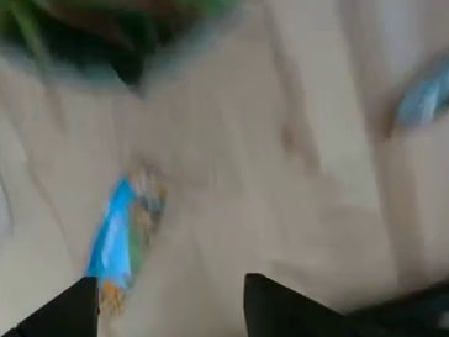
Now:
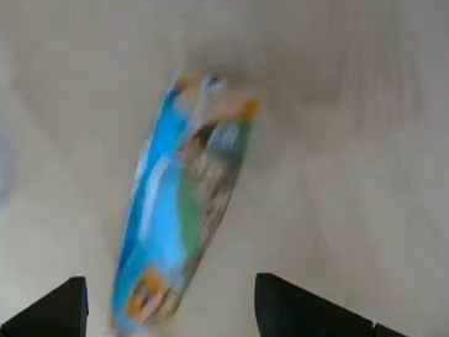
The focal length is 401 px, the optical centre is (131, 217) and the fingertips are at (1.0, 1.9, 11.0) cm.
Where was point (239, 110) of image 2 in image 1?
[161, 190]
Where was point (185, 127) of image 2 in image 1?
[132, 196]
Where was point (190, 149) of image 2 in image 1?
[136, 208]
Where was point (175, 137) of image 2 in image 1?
[126, 200]
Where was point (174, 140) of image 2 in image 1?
[125, 202]
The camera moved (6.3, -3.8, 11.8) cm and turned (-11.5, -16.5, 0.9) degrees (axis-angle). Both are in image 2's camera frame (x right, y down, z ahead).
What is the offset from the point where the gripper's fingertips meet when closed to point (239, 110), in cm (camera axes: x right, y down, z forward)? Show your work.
Match in image 1: (161, 190)
Lens distortion: small
Without the rotation = (161, 190) rotated by (11.5, 16.5, -0.9) degrees = (286, 100)
Shift in x = 286 - 239 = 47 px
Pixels from centre = 286 - 131 = 155 px
Depth = (focal length * move right - pixels from centre * move ahead) / shift = (401 * 6.3 - 155 * 11.8) / 47 = (2526.3 - 1829) / 47 = 697.3 / 47 = 14.8 cm
Right of the camera = (x - centre x) * depth / focal length = (239 - 131) * 14.8 / 401 = 4.0 cm
Down from the camera = (y - centre y) * depth / focal length = (110 - 217) * 14.8 / 401 = -3.9 cm
From the fingertips = (right, down, depth) - fingertips = (4.0, -3.9, 14.8) - (1.0, 1.9, 11.0) = (3.0, -5.8, 3.8) cm
Between the fingers? no
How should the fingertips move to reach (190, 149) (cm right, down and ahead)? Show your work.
Match in image 1: (136, 208)
Lens distortion: small
Without the rotation = (136, 208) rotated by (11.5, 16.5, -0.9) degrees = (257, 122)
Shift in x = 257 - 190 = 67 px
Pixels from centre = 257 - 131 = 126 px
Depth = (focal length * move right - pixels from centre * move ahead) / shift = (401 * 6.3 - 126 * 11.8) / 67 = (2526.3 - 1486.8) / 67 = 1039.5 / 67 = 15.5 cm
Right of the camera = (x - centre x) * depth / focal length = (190 - 131) * 15.5 / 401 = 2.3 cm
Down from the camera = (y - centre y) * depth / focal length = (149 - 217) * 15.5 / 401 = -2.6 cm
From the fingertips = (right, down, depth) - fingertips = (2.3, -2.6, 15.5) - (1.0, 1.9, 11.0) = (1.3, -4.5, 4.5) cm
Between the fingers? no
